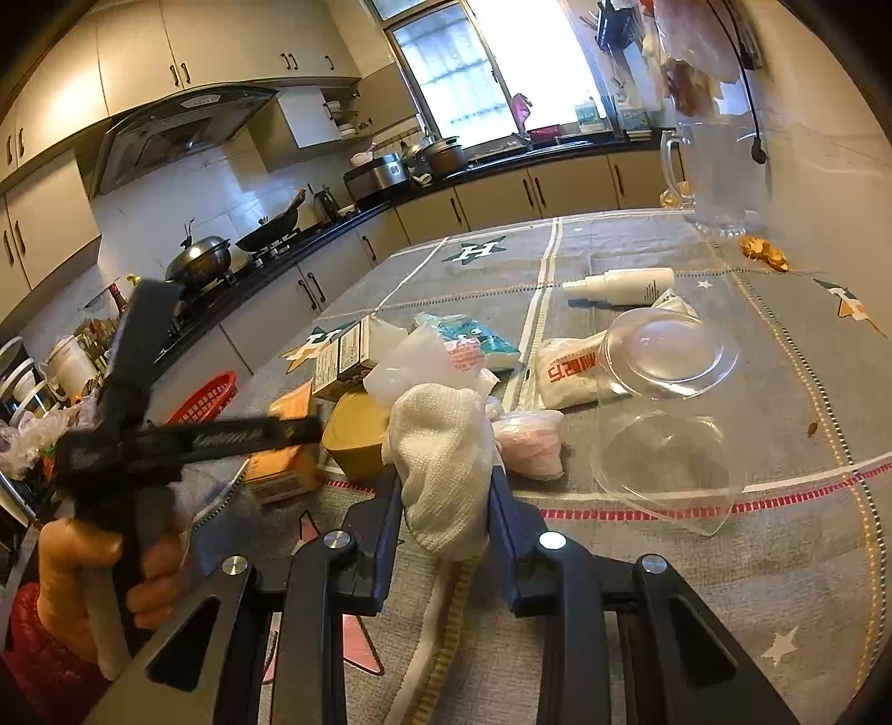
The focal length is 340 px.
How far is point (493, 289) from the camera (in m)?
0.357
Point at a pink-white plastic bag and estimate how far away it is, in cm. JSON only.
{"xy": [530, 443], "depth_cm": 14.9}
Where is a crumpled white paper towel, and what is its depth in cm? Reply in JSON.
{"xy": [440, 446], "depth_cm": 9.9}
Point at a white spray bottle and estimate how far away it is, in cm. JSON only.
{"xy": [619, 284], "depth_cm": 23.8}
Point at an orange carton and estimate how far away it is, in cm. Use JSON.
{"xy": [281, 468], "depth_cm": 19.1}
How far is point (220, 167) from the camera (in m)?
1.215
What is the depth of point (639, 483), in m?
0.135
